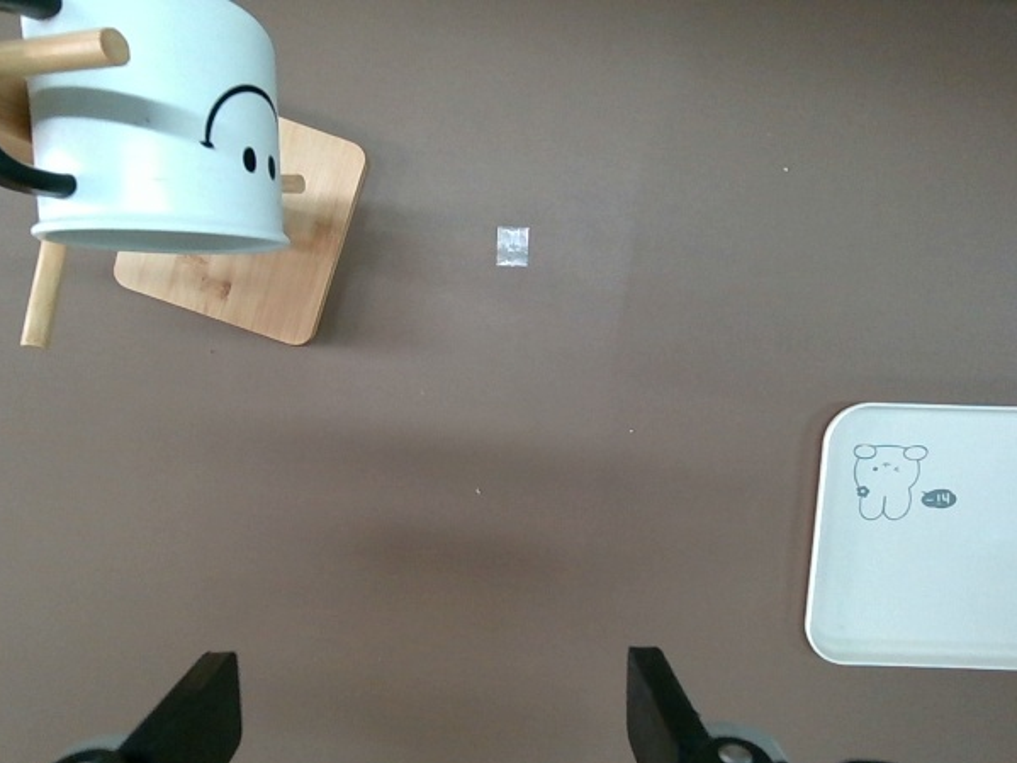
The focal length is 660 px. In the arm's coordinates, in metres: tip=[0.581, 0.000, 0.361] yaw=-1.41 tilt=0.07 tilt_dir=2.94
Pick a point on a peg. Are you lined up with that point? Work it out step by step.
Peg: at (50, 51)
Spot straight below the gripper: (477, 424)
Offset right in the picture ≈ -0.110 m
Offset up in the picture ≈ 0.162 m
Picture right, in the arm's axes = (cos(yaw), sin(yaw)) = (cos(-1.41), sin(-1.41)) = (0.160, -0.987)
Picture up, in the arm's axes = (-sin(yaw), cos(yaw)) = (0.987, 0.160)
Move = offset right × picture right + offset up × picture up = -0.110 × (0.160, -0.987) + 0.162 × (0.987, 0.160) = (0.142, 0.134) m
New position = tip + move = (0.581, 0.000) + (0.142, 0.134) = (0.723, 0.134) m
Length of the move = √(0.142² + 0.134²) = 0.195 m
Lined up (within 0.02 m)? 0.195 ≥ 0.02, so no
